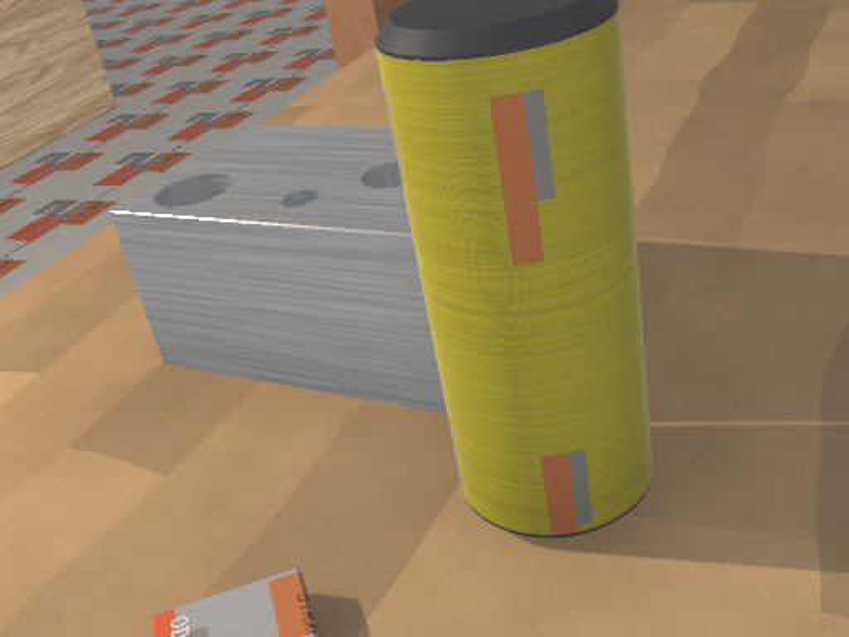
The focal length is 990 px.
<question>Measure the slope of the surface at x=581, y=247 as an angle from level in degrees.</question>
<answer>90</answer>
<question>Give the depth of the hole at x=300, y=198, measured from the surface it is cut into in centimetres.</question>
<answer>0.3</answer>
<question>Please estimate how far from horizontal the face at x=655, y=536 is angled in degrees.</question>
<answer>0</answer>
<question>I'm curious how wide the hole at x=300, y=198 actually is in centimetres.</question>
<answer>1.3</answer>
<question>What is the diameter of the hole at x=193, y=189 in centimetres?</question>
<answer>2.9</answer>
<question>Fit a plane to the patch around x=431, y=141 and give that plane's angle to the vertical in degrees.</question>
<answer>0</answer>
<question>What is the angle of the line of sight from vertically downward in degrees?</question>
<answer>61</answer>
